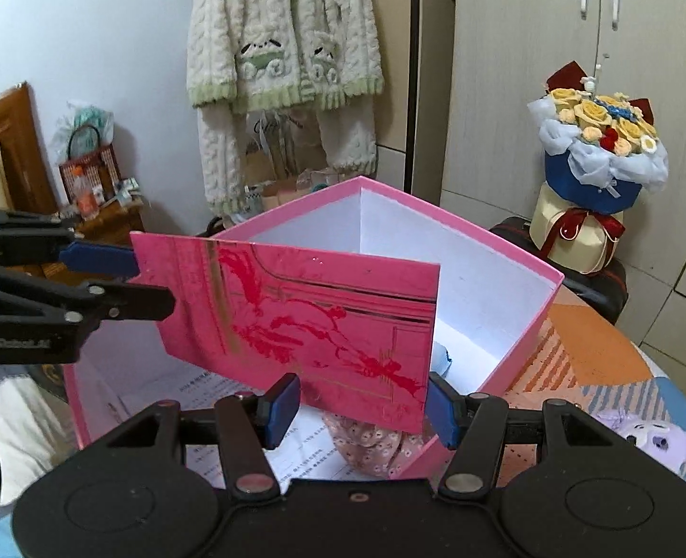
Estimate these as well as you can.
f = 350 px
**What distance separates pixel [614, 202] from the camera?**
47.6cm

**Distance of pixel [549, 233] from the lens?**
60.1cm

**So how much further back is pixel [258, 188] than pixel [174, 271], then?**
102.4cm

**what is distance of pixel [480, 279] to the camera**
27.0cm

